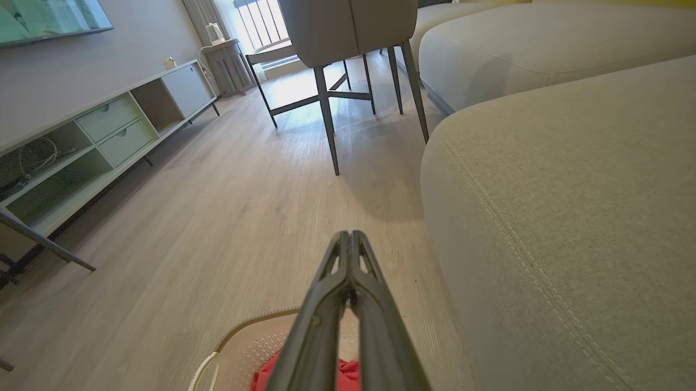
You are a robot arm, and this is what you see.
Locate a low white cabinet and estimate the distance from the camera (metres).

(108,131), 1.472 m

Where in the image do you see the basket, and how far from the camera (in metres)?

(244,339), 0.468 m

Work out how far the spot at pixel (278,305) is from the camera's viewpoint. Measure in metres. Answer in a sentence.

The distance from the camera to the spot at pixel (278,305) comes out to 0.677 m.

